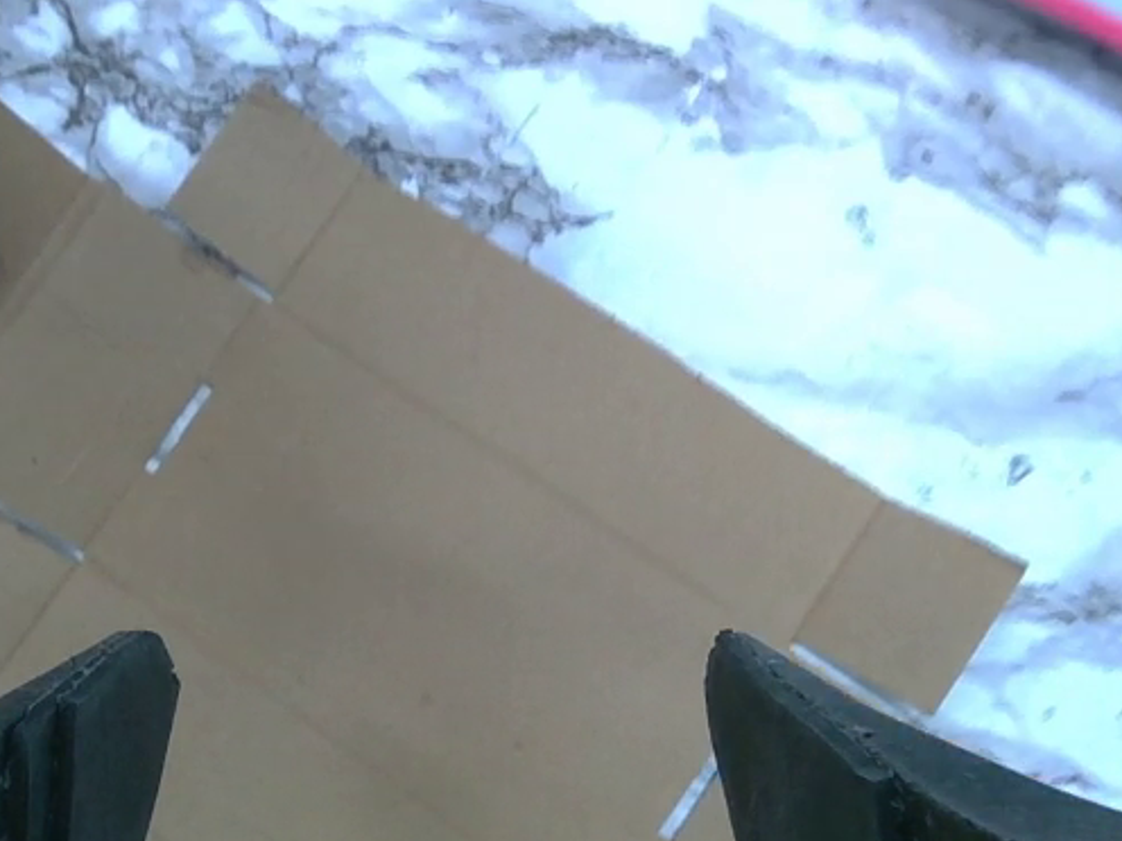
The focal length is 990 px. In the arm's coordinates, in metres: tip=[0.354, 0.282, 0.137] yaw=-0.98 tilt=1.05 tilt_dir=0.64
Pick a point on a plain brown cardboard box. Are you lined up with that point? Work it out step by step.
Plain brown cardboard box: pixel (446, 539)
Where the gripper would land, going straight down: (493, 674)
Gap right in the picture ≈ -0.012 m
Gap up in the picture ≈ 0.037 m
Picture right, in the arm's axes = (cos(yaw), sin(yaw)) = (cos(-0.98), sin(-0.98)) = (0.557, -0.830)
Picture up, in the arm's axes = (-sin(yaw), cos(yaw)) = (0.830, 0.557)
Move = gap right · picture right + gap up · picture up = -0.012 · (0.557, -0.830) + 0.037 · (0.830, 0.557) = (0.024, 0.031) m
Goal = tip + move = (0.354, 0.282) + (0.024, 0.031) = (0.378, 0.313) m
Distance to move = √(0.024² + 0.031²) = 0.039 m
Lined up (within 0.02 m)? 0.039 ≥ 0.02, so no
